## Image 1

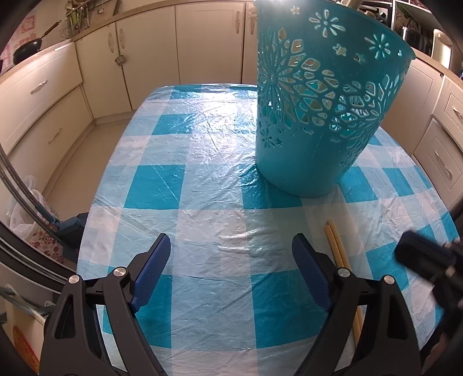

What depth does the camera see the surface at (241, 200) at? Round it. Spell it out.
sixteen centimetres
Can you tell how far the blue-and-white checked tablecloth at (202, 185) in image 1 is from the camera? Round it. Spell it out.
seventeen centimetres
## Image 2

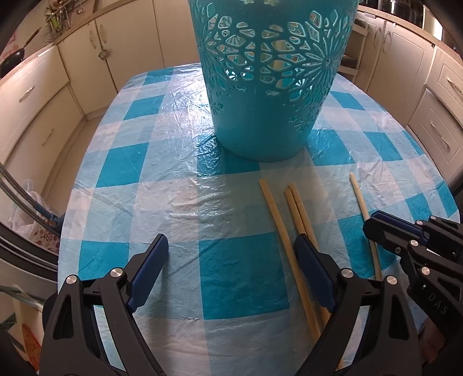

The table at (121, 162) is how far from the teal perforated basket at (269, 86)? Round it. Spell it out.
sixteen centimetres
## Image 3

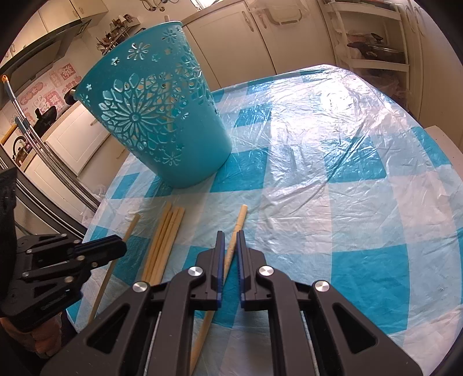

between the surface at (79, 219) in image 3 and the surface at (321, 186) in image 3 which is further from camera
the surface at (79, 219) in image 3
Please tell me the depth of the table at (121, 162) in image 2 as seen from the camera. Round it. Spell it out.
sixteen centimetres
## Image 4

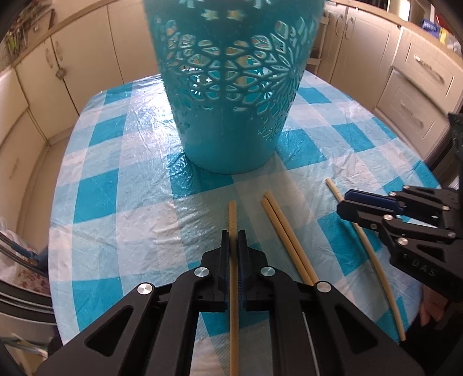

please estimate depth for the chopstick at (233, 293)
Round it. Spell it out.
eleven centimetres
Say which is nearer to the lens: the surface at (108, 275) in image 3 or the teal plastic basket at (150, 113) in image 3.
the teal plastic basket at (150, 113) in image 3
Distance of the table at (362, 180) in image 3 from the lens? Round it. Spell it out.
eleven centimetres
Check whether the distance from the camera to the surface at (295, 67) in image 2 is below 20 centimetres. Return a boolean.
true
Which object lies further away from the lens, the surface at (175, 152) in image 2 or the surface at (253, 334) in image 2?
the surface at (175, 152) in image 2
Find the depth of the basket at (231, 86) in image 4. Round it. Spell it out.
nine centimetres
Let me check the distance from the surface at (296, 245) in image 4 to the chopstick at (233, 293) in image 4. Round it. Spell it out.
six centimetres
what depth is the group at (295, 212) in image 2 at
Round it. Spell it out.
thirteen centimetres
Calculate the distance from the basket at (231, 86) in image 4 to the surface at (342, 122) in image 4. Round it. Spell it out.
twenty-three centimetres
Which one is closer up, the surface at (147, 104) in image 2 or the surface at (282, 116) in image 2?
the surface at (282, 116) in image 2
